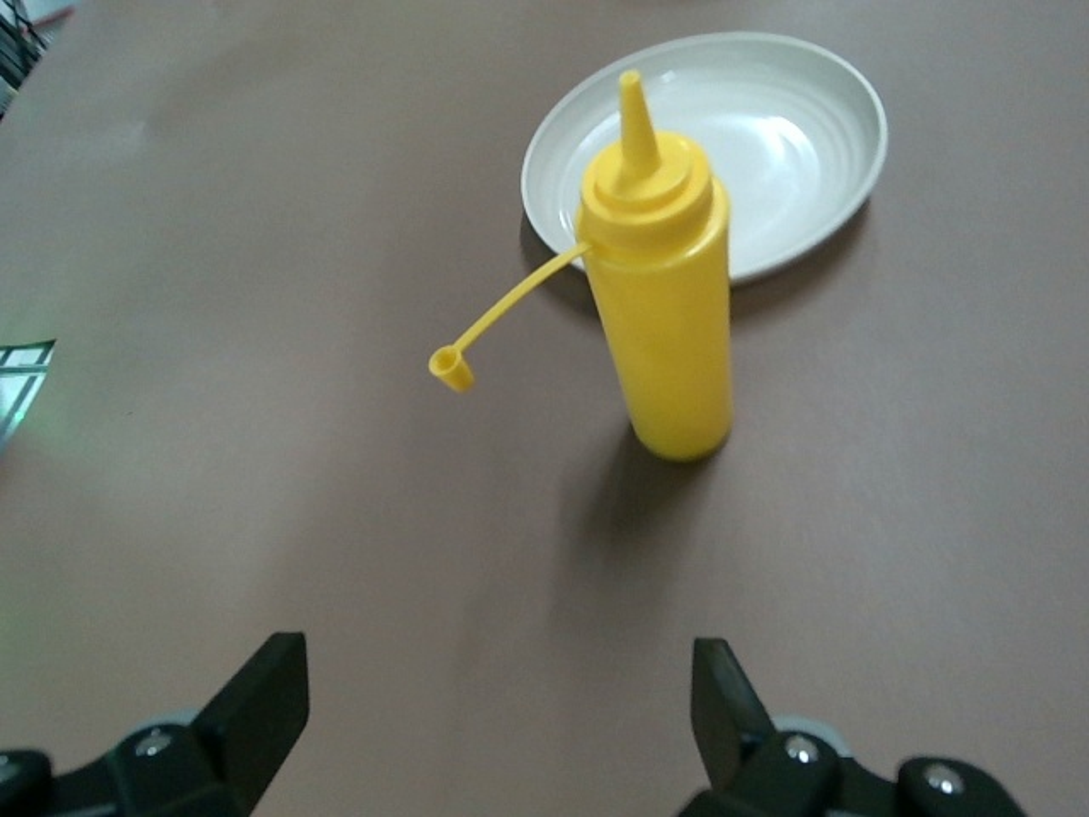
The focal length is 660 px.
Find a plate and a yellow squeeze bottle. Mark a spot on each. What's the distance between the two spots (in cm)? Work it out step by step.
Plate: pixel (788, 123), depth ≈ 38.1 cm
Yellow squeeze bottle: pixel (652, 220), depth ≈ 17.5 cm
Offset in the image plane ≈ 16.2 cm
Depth offset = 38.1 - 17.5 = 20.6 cm
Distance = sqrt(offset in the image plane^2 + depth offset^2) = sqrt(16.2^2 + 20.6^2) = 26.2 cm
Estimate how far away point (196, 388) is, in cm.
41.1
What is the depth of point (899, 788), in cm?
9.7
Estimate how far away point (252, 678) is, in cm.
12.7
